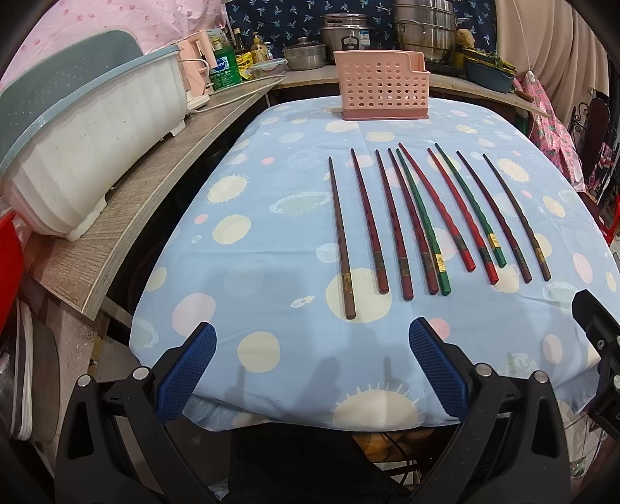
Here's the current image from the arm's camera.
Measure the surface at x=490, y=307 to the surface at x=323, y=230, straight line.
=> 7.1 inches
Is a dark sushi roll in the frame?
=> no
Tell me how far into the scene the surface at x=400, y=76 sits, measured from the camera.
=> 13.3 inches
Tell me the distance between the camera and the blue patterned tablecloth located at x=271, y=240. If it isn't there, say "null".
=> 9.6 inches
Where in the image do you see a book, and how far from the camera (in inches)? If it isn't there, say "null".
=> null
